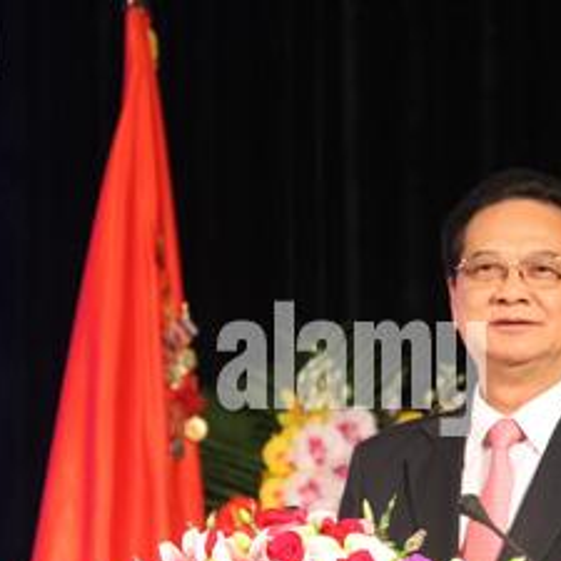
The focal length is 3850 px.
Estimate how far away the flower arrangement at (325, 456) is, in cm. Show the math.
Edge pixels: (260, 503), (373, 414)
Physical size ~ 27.0 cm
Apparent size = sqrt((373 - 260)**2 + (503 - 414)**2) = 144 px
Distance = focal length * physical size / apparent size = 3850 * 27.0 / 144 = 721.9 cm
